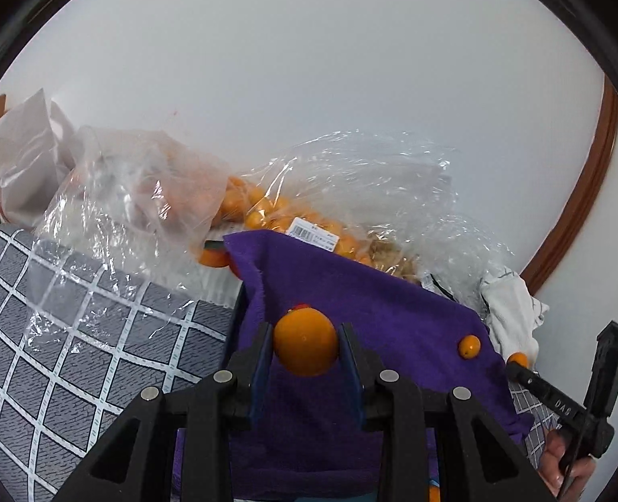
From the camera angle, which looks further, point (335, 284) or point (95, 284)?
point (335, 284)

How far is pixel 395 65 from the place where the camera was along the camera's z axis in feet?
0.857

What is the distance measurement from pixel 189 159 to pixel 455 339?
40.0cm

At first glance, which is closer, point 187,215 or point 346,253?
point 187,215

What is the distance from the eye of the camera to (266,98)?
0.287 meters

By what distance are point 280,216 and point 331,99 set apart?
0.180 m

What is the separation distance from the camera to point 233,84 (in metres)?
0.270

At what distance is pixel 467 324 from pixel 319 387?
0.252 m

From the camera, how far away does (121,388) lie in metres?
0.101

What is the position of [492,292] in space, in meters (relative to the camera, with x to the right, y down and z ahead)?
(0.352, 0.073, 0.372)

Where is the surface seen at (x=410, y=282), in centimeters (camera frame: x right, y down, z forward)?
(13.1, 3.9, 29.8)

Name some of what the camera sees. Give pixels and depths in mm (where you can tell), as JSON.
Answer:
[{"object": "purple towel", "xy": [389, 321], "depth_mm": 256}, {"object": "small red fruit", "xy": [300, 306]}, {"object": "grey checked cover", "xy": [68, 329]}, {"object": "small orange", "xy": [468, 346], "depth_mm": 251}]

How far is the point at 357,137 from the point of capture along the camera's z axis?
0.926 feet

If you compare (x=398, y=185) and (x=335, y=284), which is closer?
(x=335, y=284)

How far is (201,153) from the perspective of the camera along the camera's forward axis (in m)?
0.318

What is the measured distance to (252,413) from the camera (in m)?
0.063

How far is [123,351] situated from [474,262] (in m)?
0.500

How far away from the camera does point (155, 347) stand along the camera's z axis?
0.133 m
